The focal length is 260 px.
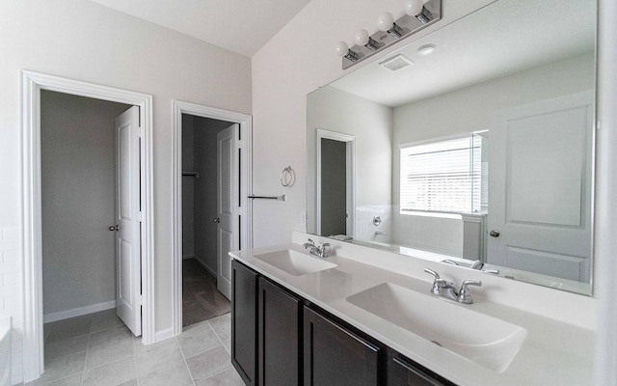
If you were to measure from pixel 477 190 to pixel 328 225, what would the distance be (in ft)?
3.50

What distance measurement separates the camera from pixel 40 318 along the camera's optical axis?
74.1 inches

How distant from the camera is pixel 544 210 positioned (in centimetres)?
102

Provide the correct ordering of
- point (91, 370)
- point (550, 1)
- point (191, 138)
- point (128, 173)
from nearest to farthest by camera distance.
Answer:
point (550, 1) < point (91, 370) < point (128, 173) < point (191, 138)

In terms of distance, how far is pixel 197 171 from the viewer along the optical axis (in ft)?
16.0

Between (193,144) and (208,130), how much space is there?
2.87 feet

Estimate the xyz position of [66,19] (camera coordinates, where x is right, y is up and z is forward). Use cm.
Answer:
(-187, 133, 197)

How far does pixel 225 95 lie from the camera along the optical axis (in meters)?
2.74

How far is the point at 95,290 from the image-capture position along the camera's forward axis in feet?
9.64

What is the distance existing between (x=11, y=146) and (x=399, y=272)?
8.96 ft

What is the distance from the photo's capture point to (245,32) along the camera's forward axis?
8.04 ft

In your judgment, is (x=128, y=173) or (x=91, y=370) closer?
(x=91, y=370)

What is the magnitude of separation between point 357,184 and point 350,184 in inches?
2.7

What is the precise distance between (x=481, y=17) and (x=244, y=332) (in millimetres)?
2177

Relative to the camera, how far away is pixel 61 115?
109 inches

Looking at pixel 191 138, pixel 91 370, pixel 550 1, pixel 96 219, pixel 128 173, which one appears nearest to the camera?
pixel 550 1

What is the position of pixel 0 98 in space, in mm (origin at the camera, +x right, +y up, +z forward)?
(-2116, 646, 1758)

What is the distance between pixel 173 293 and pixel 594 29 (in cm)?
315

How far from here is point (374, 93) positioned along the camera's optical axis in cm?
165

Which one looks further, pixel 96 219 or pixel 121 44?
pixel 96 219

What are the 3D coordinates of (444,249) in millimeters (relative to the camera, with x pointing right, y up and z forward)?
(696, -288, 1306)

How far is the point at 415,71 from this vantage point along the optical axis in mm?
1437

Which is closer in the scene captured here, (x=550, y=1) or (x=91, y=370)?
(x=550, y=1)
